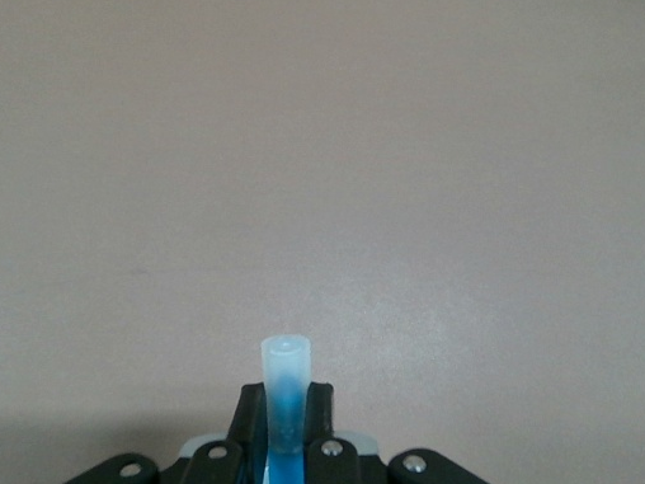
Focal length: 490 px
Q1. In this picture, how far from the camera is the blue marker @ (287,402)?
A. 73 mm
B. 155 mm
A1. B

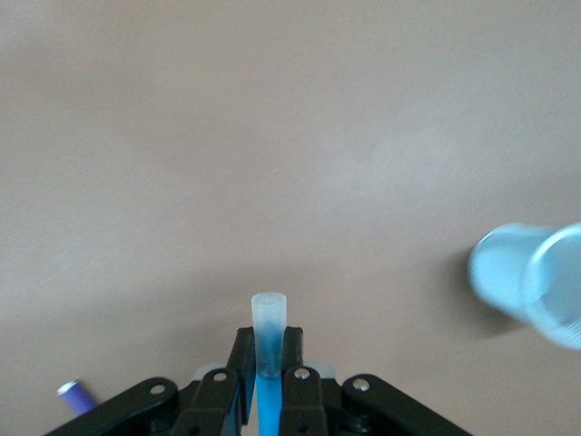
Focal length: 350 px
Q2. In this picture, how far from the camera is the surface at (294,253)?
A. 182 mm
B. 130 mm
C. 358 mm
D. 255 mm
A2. C

